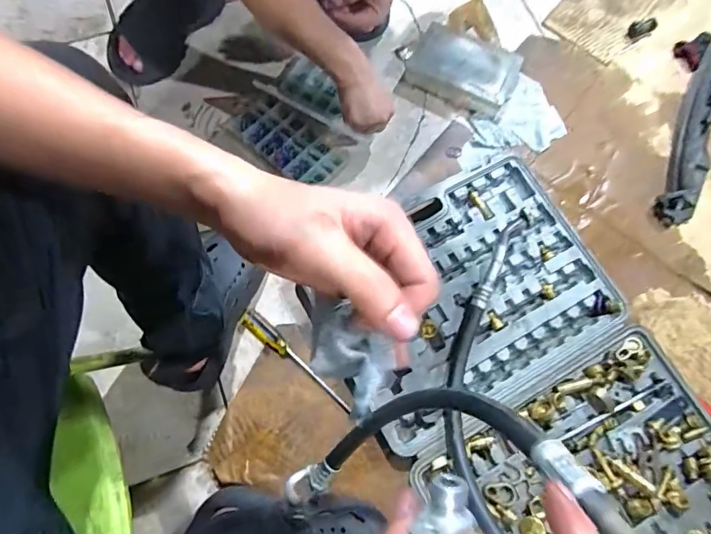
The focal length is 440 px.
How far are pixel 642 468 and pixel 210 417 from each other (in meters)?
0.653

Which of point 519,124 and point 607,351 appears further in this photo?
point 519,124

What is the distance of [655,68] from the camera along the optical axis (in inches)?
35.59

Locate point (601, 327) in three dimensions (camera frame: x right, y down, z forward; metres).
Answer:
(0.401, 0.098, 0.721)

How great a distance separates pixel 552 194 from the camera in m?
0.822

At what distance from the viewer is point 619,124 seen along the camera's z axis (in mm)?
877

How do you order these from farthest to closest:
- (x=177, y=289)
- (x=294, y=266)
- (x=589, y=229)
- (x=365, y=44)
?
(x=365, y=44)
(x=589, y=229)
(x=177, y=289)
(x=294, y=266)

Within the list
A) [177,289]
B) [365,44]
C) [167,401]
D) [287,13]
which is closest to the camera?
[177,289]

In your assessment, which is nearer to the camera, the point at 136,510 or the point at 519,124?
the point at 136,510

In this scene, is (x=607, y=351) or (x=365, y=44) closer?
(x=607, y=351)

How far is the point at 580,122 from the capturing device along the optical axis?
876mm

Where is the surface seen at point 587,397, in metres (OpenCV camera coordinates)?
(0.356, 0.200, 0.680)

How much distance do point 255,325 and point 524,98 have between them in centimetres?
66.6

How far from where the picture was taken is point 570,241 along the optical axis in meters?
0.766

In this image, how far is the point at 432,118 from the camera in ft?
2.821

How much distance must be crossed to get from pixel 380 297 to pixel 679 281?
82.3cm

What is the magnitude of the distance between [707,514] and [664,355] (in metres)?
0.231

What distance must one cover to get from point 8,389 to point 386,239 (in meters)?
0.325

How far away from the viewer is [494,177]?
79.0cm

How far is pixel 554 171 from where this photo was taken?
0.838 metres

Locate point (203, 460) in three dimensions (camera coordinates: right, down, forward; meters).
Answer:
(-0.228, 0.291, 0.668)

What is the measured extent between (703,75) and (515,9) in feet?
1.290

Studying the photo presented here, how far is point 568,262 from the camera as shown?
0.755 metres
